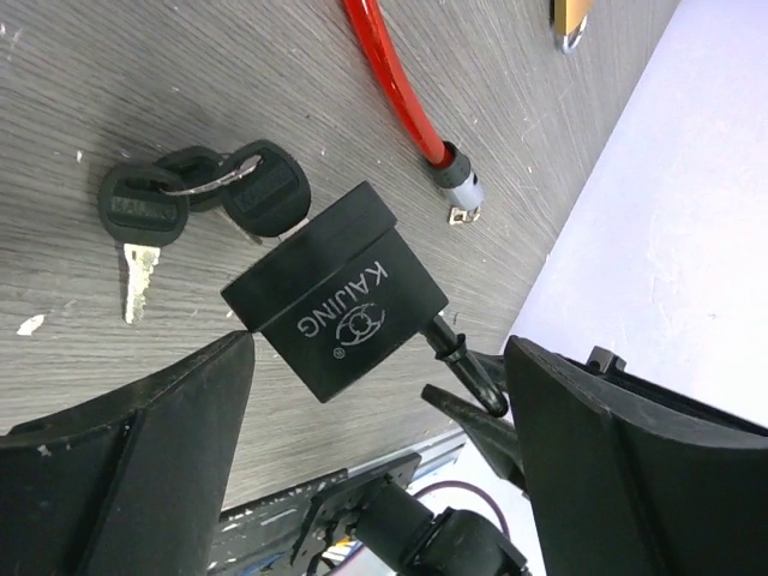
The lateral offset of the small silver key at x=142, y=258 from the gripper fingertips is 8.4 cm to the left.
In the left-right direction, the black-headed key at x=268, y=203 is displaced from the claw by 3.2 cm to the left.
